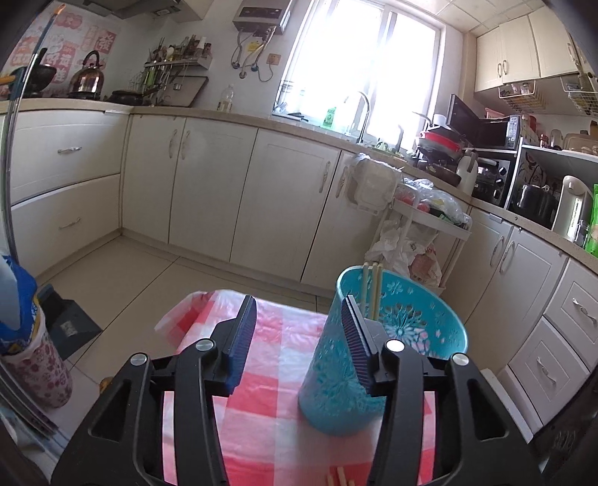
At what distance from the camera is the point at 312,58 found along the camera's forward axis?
1.217 metres

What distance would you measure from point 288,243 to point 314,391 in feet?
2.932

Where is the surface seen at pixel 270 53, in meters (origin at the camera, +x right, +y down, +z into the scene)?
(-0.177, -1.268, 1.147)

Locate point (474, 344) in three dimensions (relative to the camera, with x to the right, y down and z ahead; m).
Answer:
(0.744, 0.426, 0.682)

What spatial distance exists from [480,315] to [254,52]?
6.379 ft

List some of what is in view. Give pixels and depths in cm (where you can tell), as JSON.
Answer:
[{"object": "teal perforated basket", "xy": [388, 336]}, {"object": "red-and-white checked tablecloth", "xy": [269, 403], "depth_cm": 20.5}]

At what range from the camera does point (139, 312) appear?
708 millimetres

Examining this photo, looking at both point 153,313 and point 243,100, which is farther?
point 243,100

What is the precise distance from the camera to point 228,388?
64mm

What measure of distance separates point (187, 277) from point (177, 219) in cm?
29.7

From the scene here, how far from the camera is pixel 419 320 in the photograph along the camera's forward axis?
206 millimetres

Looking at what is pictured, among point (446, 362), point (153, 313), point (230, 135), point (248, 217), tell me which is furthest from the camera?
point (248, 217)

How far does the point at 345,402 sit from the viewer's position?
15.4 centimetres

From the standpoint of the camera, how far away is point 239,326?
0.090m

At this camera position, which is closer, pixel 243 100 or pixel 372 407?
pixel 372 407

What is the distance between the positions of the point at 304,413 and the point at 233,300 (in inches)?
8.12

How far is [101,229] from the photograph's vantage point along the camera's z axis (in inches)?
35.10

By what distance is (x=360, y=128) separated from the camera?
134.1cm
